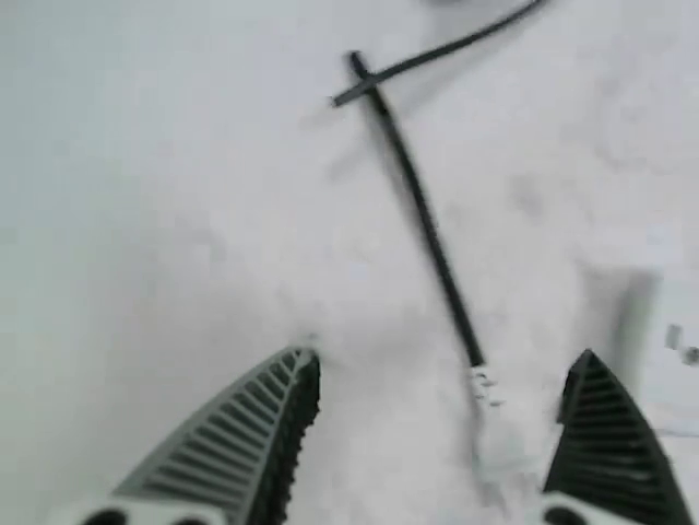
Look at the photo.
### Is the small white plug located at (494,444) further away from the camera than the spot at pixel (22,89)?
Nope

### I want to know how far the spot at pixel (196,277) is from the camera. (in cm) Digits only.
19.6

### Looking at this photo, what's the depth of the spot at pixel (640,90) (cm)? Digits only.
15.8

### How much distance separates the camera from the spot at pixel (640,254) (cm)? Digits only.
15.9

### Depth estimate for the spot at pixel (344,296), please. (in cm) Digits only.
18.3

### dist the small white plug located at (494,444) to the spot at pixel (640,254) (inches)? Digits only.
3.1

